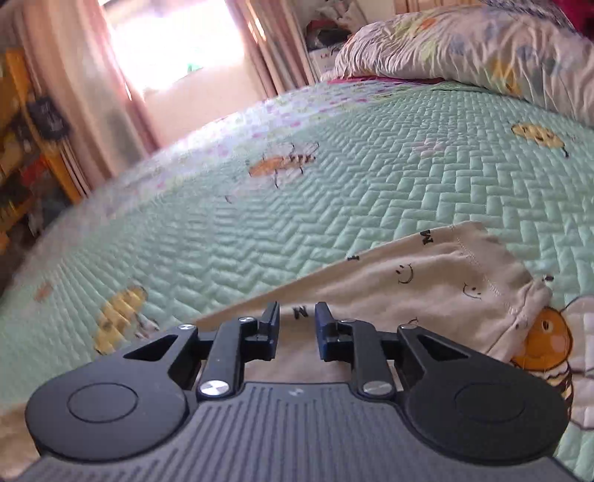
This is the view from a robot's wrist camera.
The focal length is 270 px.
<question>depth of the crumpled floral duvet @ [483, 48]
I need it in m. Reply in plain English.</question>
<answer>Close to 0.374m.</answer>
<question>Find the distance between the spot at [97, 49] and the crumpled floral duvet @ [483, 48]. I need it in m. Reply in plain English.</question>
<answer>It comes to 2.380m.</answer>
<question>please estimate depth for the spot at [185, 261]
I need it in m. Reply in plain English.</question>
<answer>About 0.263m.</answer>
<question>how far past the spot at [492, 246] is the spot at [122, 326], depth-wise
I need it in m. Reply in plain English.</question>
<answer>That's about 0.081m.</answer>
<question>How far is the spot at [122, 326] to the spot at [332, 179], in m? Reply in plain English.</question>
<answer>Roughly 0.259m.</answer>
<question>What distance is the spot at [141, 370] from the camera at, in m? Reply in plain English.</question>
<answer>The camera is 0.057m from the spot at [141, 370].</answer>
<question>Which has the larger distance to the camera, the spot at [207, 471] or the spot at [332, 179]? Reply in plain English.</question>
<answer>I think the spot at [332, 179].</answer>
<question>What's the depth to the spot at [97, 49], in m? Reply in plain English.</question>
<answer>1.316m.</answer>
